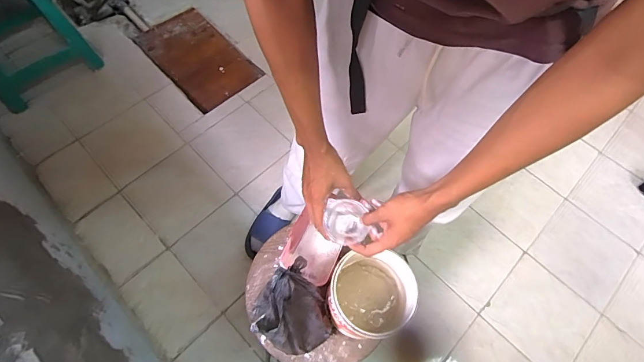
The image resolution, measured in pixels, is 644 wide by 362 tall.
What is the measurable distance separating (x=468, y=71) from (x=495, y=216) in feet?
3.67

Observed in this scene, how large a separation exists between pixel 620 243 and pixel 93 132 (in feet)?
6.96

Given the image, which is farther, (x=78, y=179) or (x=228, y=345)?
(x=78, y=179)

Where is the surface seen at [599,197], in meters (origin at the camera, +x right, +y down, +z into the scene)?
(1.132, 0.067, 1.478)

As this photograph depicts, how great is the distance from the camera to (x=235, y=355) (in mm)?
1190

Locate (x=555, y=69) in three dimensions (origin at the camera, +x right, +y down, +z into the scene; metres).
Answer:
(0.223, -0.107, 0.346)

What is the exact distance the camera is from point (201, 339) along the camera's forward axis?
1.19 meters

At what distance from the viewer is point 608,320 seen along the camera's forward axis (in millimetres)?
1241

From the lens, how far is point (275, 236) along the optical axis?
84.5 cm

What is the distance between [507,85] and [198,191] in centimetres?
117.4

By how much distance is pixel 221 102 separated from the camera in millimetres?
1566

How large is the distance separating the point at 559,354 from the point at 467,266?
0.38 meters

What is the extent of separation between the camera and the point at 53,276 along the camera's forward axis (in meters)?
0.92

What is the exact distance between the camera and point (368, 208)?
0.59m

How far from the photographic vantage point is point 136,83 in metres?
1.58

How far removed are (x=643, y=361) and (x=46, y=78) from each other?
250.4 centimetres

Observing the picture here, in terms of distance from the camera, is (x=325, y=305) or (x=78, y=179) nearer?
(x=325, y=305)

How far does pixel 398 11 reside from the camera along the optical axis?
0.45 m

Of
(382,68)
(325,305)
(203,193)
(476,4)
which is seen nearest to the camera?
(476,4)

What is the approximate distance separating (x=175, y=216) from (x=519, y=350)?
127.9 centimetres

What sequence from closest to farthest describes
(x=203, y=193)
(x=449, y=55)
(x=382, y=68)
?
1. (x=449, y=55)
2. (x=382, y=68)
3. (x=203, y=193)

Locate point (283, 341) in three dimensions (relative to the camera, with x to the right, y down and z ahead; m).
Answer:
(-0.071, 0.296, 0.672)
